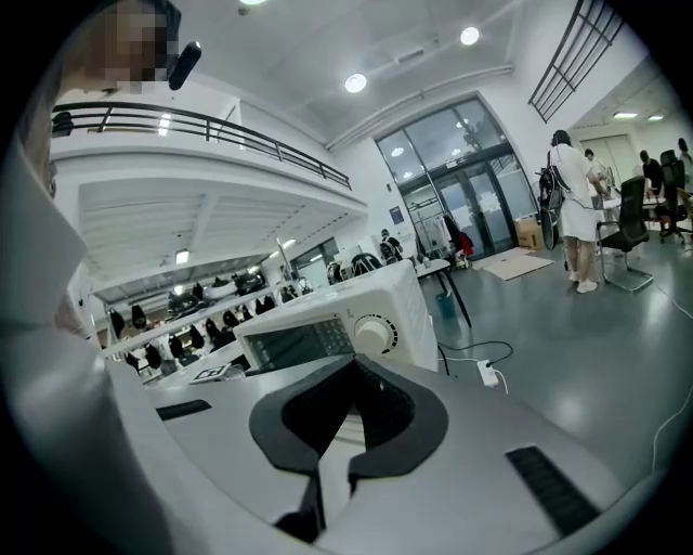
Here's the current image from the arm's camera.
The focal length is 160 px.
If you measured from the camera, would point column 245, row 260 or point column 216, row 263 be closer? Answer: point column 216, row 263
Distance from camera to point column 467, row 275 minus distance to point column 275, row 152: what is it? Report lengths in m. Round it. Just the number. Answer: 0.7
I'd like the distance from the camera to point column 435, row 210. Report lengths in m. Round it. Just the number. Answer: 3.8
